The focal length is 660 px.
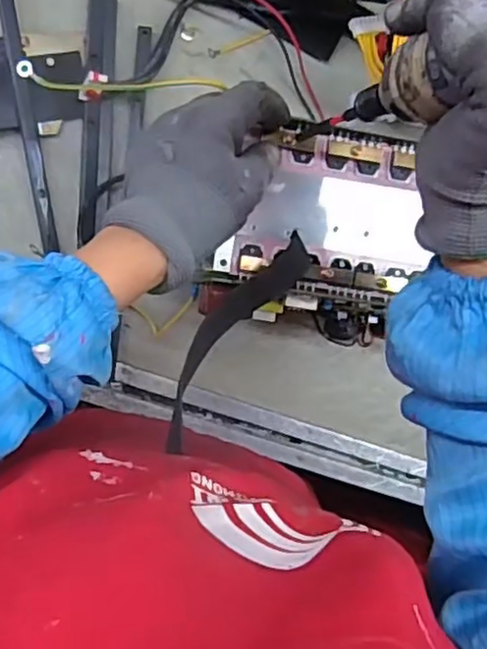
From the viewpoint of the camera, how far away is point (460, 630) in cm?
31.4

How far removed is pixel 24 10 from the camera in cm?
50.9

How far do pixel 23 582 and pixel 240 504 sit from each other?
9.5 cm

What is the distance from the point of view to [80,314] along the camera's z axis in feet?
1.041

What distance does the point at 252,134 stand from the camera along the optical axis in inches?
16.91

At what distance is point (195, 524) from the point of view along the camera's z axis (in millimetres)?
259

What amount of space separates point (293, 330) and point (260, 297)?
0.521 feet

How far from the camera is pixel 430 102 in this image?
288 millimetres

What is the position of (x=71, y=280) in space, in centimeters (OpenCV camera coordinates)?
(-8.7, -2.3, 32.6)

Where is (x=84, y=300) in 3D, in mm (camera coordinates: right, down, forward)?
(-80, -12, 326)

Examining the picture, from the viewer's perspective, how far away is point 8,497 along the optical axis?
0.889 feet

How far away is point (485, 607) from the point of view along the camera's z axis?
313 mm

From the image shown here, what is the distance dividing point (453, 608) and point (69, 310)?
0.739 ft

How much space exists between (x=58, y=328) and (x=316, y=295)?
203 mm

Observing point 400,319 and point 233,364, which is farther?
point 233,364

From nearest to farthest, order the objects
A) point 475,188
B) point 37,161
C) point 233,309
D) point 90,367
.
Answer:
point 475,188 < point 90,367 < point 233,309 < point 37,161

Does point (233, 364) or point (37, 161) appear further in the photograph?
point (233, 364)

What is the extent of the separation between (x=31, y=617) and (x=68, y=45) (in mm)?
456

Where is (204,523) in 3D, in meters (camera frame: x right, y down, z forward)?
(-0.016, 0.077, 0.260)

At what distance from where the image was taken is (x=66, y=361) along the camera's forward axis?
0.309 m

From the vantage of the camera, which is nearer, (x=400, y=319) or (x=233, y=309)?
(x=400, y=319)

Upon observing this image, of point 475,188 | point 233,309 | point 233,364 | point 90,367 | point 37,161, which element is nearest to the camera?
point 475,188

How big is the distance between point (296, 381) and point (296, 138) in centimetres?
23.2
